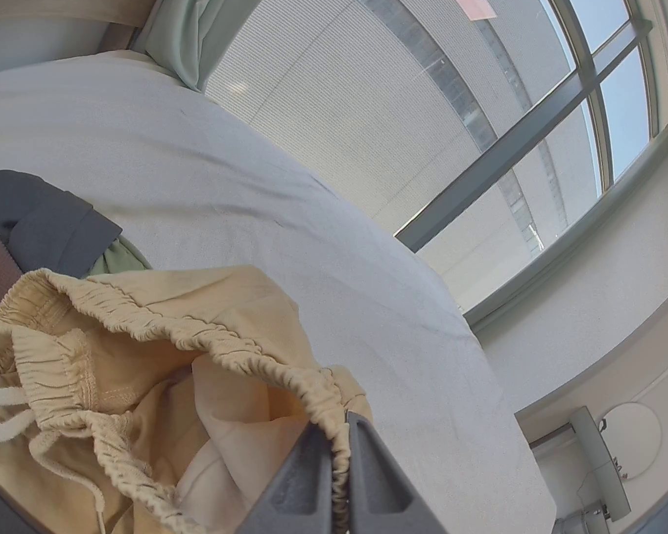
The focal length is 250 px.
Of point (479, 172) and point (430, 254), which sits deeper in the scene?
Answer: point (430, 254)
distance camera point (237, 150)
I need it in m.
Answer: 0.609
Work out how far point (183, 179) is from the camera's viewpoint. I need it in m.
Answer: 0.357
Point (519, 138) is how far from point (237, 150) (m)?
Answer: 1.411
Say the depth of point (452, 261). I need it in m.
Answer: 1.600
